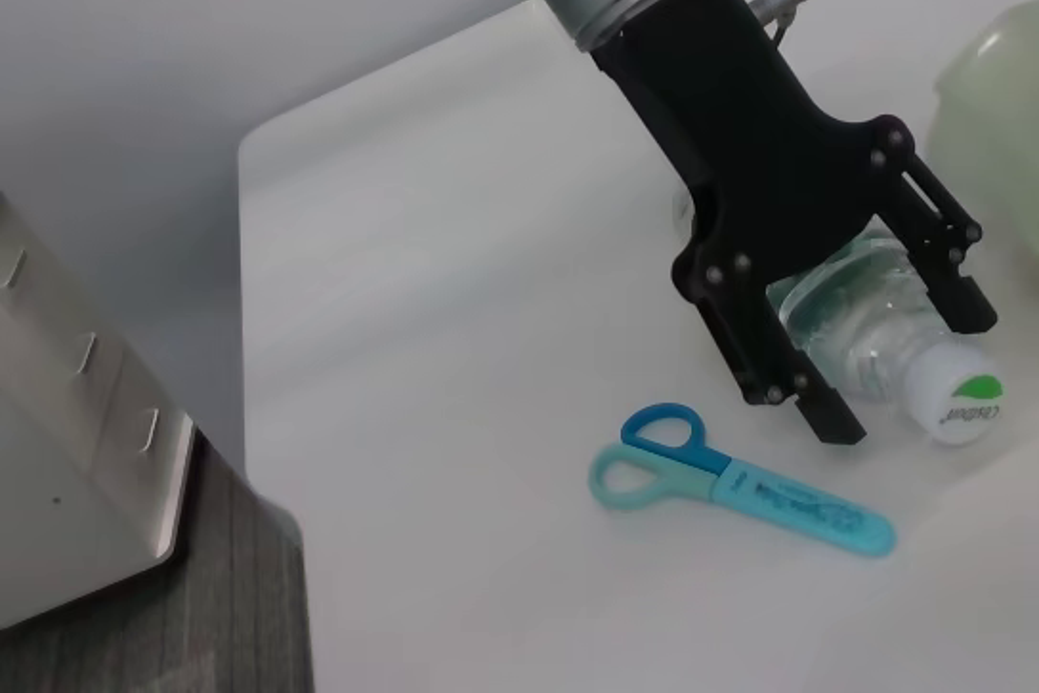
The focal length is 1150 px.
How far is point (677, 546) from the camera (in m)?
0.41
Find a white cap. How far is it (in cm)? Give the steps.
Position in the image: (952, 386)
Edge pixels: (921, 424), (987, 358)
Size in pixels = √((987 - 921)² + (424 - 358)²) = 93 px
Real size ≈ 3.1 cm
Distance from the camera = focal length · real size / size in pixels = 1150 · 3.1 / 93 = 38.3 cm
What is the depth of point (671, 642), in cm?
38.6
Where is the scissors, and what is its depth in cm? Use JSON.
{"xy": [698, 472], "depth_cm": 43.1}
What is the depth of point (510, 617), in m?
0.42
